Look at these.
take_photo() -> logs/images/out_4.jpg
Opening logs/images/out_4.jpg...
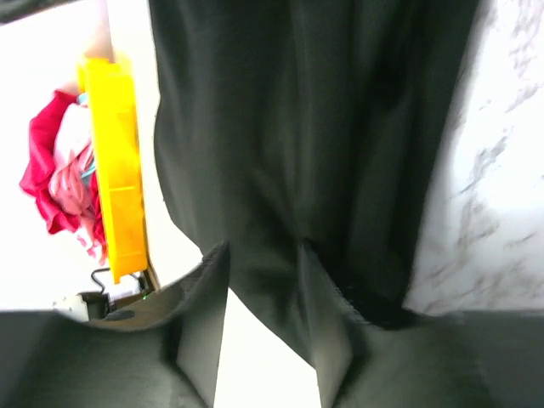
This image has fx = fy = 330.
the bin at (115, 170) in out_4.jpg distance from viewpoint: 51.4 cm
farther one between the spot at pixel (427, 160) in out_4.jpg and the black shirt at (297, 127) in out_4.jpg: The black shirt at (297, 127) in out_4.jpg
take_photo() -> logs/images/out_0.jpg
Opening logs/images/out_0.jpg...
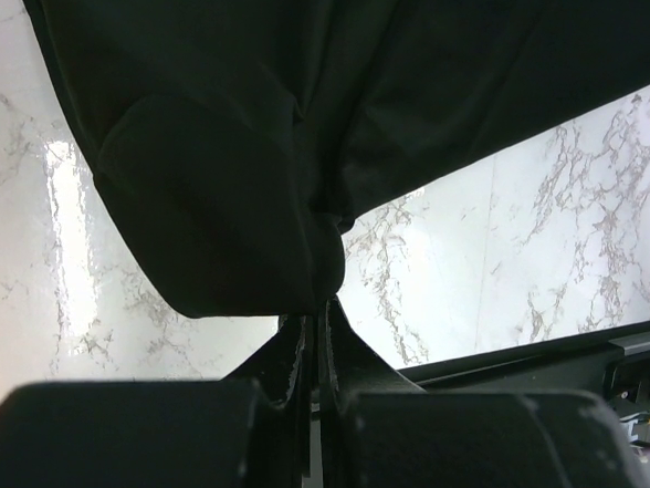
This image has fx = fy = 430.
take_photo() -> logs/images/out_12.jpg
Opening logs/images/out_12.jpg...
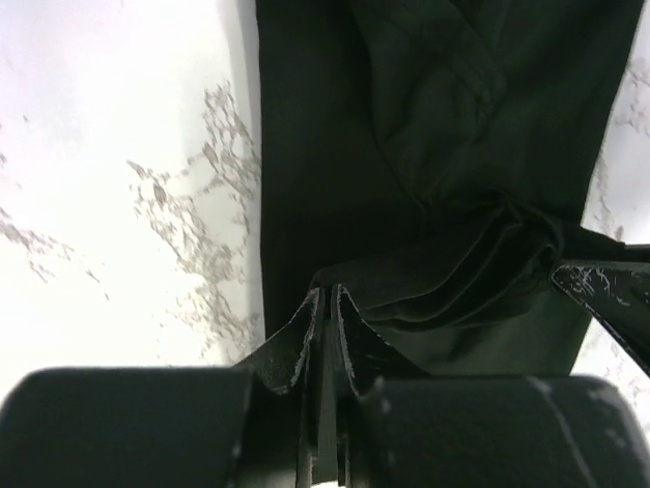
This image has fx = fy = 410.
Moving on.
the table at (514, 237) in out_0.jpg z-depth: 37.5 cm
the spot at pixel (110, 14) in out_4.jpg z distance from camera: 57.2 cm
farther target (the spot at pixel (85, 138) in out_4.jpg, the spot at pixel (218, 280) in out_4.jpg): The spot at pixel (85, 138) in out_4.jpg
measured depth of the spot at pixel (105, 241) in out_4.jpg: 60.6 cm
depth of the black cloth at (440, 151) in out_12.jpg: 20.3 cm
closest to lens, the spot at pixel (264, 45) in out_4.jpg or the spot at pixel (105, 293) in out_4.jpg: The spot at pixel (264, 45) in out_4.jpg
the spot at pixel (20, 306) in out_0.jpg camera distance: 24.3 cm
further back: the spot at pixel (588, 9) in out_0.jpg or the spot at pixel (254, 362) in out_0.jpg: The spot at pixel (588, 9) in out_0.jpg
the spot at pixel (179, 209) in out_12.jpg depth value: 18.8 cm
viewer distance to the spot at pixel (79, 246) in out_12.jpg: 18.1 cm
